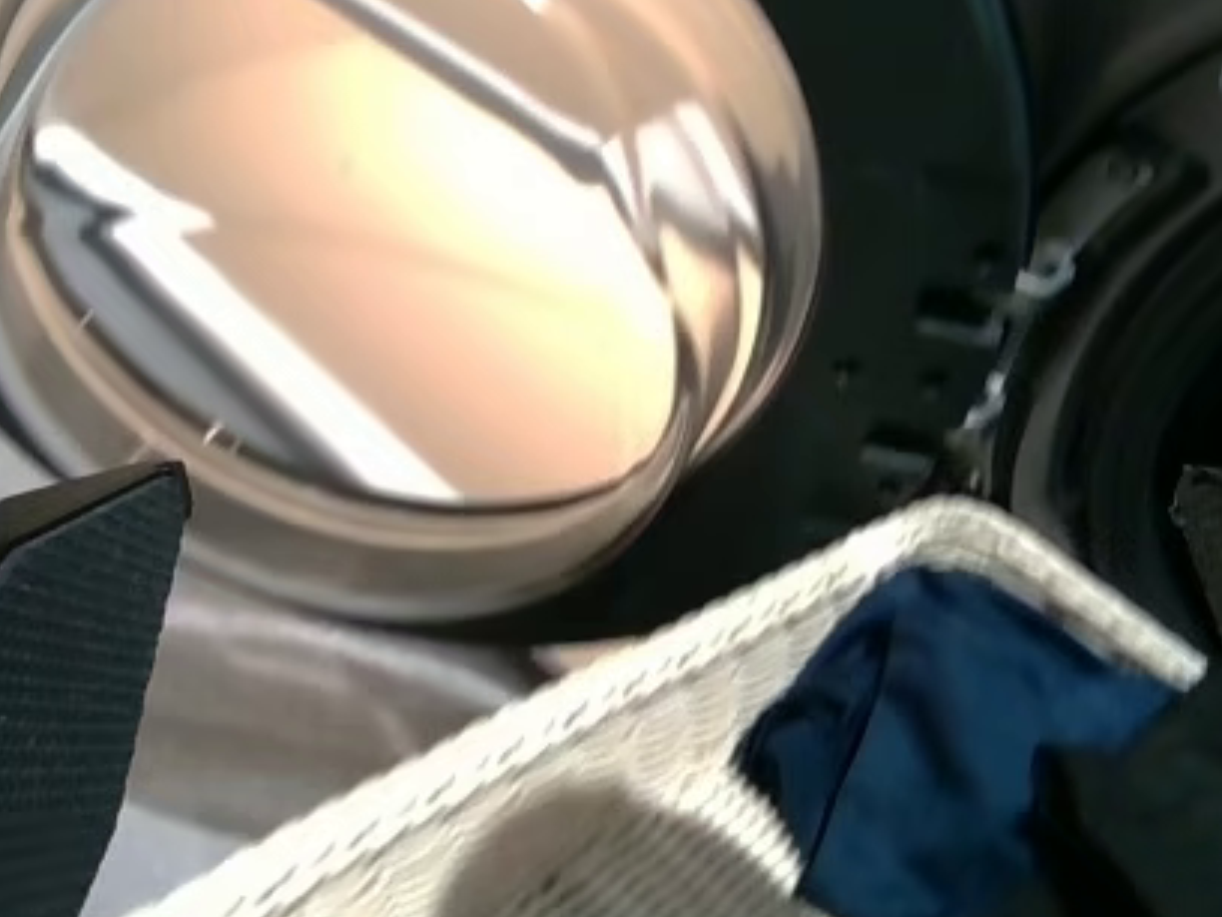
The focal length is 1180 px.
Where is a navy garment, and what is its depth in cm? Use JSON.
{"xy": [897, 753], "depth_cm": 38.4}
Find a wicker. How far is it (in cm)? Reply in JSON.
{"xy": [543, 912], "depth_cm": 35.0}
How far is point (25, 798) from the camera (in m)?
0.080
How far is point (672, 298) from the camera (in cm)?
36.4
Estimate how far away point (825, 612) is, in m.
0.417
